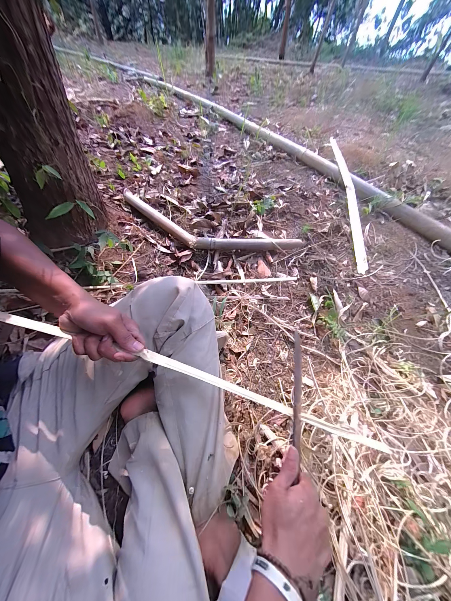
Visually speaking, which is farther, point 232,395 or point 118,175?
point 118,175

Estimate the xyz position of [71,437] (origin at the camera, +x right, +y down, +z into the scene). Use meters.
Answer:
(-0.247, 0.219, 0.306)

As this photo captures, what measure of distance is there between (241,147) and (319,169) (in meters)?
0.629

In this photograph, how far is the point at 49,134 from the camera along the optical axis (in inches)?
19.13

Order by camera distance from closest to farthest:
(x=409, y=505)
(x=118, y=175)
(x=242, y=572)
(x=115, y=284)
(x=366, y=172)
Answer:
(x=242, y=572) < (x=409, y=505) < (x=115, y=284) < (x=118, y=175) < (x=366, y=172)

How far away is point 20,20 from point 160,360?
0.741 m

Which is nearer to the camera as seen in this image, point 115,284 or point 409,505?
point 409,505

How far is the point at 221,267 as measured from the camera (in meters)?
0.707

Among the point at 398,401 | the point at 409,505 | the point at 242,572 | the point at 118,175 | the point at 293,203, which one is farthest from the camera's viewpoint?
the point at 118,175

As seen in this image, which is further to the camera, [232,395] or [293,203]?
[293,203]

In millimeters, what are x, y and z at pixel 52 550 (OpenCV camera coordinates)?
(-226, 327, 249)

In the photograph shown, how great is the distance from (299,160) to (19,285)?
1.527m

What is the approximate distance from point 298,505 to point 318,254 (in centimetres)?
72.7

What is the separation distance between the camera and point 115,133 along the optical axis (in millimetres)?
1497

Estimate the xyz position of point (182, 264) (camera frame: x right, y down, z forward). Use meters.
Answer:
(-0.155, -0.130, 0.682)

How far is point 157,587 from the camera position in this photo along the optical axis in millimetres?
231

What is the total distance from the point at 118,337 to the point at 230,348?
0.316 m

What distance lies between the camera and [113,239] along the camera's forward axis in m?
0.704

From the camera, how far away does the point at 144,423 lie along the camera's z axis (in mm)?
348

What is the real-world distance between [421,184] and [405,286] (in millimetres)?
951

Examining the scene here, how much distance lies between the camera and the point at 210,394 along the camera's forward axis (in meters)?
0.351

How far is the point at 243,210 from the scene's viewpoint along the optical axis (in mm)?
879

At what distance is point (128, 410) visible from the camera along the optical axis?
38.2 cm
